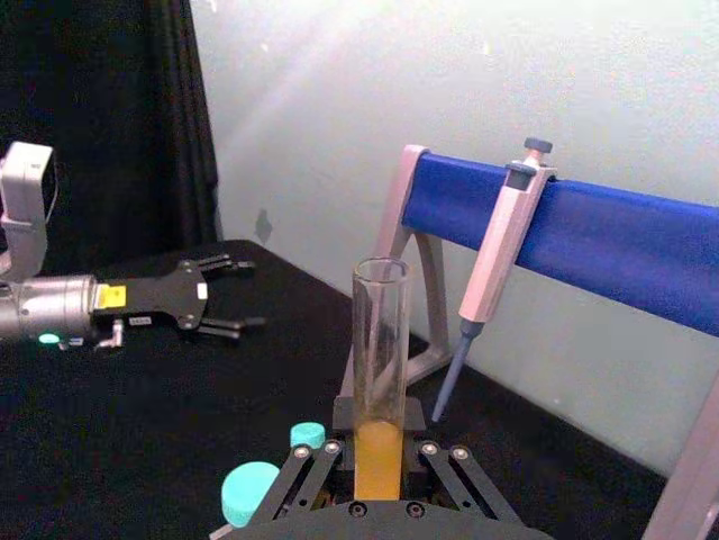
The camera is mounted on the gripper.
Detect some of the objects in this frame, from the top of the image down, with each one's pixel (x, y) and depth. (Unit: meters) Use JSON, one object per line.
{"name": "black curtain", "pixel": [116, 87], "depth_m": 0.863}
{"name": "turquoise cap", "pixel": [312, 434], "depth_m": 0.274}
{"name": "turquoise cap", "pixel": [244, 488], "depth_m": 0.237}

